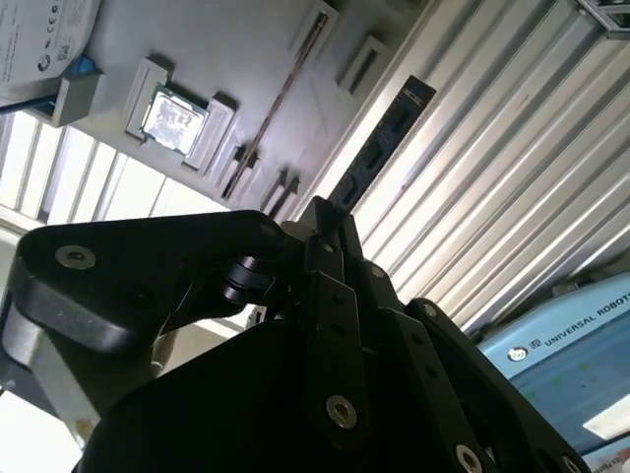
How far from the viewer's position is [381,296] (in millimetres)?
110

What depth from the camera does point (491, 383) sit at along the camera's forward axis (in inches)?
3.60

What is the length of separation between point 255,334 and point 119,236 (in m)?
0.036

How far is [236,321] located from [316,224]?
0.266m

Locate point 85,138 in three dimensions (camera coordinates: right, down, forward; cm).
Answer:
(-17.1, -7.3, 28.7)

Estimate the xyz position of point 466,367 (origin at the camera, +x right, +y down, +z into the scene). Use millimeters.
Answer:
(38, 33, 96)

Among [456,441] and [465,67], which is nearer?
[456,441]

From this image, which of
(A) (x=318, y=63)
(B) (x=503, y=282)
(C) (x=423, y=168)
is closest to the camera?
(A) (x=318, y=63)

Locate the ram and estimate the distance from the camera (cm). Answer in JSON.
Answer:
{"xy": [383, 143], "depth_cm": 13.5}

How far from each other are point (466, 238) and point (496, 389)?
254 mm

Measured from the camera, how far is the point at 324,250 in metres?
0.115

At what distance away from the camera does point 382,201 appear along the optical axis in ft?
1.018

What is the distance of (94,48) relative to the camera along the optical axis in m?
0.248

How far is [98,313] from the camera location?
0.065 m

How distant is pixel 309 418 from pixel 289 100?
238mm

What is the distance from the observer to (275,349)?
79 millimetres

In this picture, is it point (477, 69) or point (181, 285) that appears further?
point (477, 69)

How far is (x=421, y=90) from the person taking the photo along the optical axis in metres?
0.127
